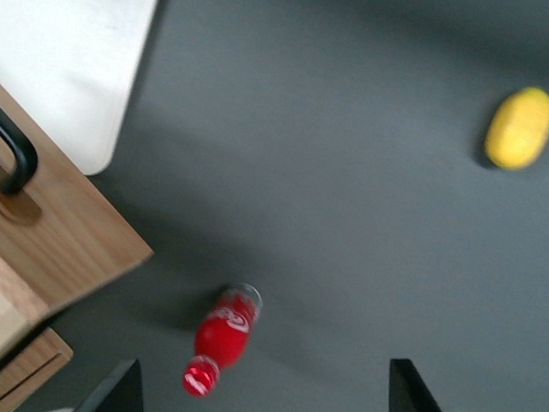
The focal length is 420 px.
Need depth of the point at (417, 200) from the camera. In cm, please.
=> 49.9 cm
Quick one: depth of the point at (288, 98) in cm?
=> 49.8 cm
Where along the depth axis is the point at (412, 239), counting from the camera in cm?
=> 50.6 cm
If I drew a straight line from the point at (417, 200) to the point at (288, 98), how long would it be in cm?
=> 19.5 cm
